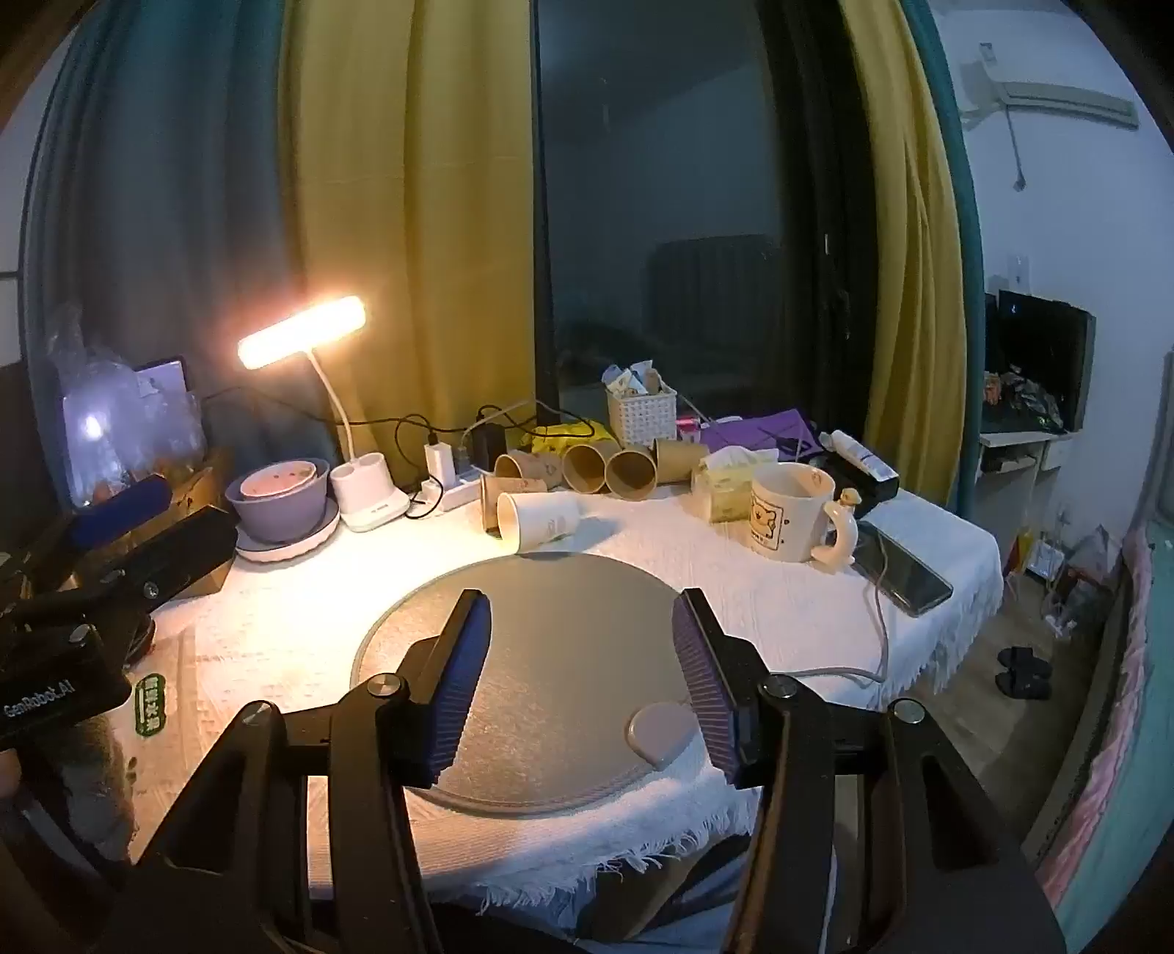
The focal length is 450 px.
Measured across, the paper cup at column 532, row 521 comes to 60 mm.
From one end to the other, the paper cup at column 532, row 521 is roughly 97 mm.
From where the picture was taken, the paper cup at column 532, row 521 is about 501 mm away.
